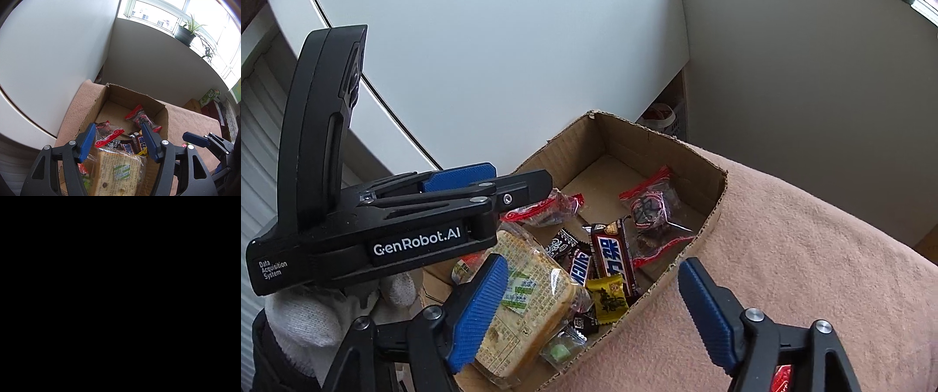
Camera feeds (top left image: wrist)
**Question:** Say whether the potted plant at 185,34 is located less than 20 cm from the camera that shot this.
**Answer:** no

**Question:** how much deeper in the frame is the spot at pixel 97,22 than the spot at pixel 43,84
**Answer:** Estimated 11.0 cm.

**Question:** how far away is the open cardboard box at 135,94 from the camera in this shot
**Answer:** I'd estimate 22.1 cm.

